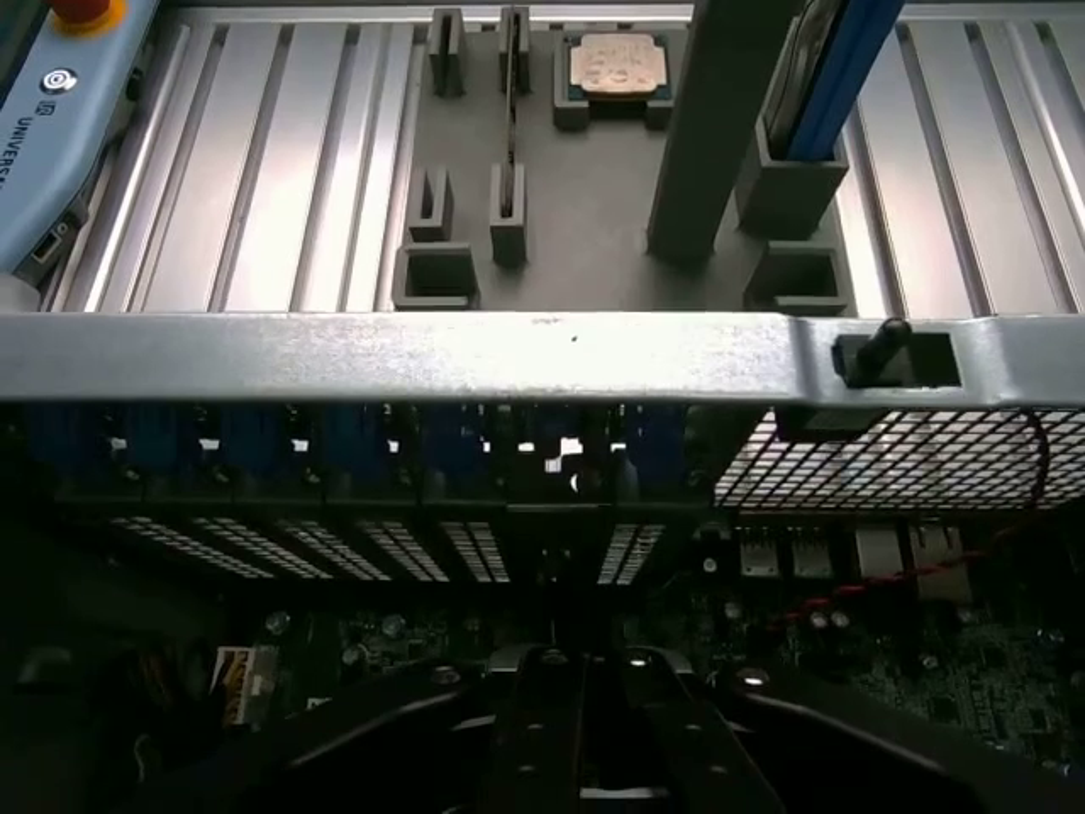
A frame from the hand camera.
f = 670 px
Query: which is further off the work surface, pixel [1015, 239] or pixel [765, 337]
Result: pixel [765, 337]
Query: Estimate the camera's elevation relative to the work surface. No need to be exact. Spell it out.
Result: twenty-six centimetres
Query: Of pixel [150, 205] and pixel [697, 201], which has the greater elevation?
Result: pixel [697, 201]
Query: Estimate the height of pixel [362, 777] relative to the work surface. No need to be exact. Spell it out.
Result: sixteen centimetres
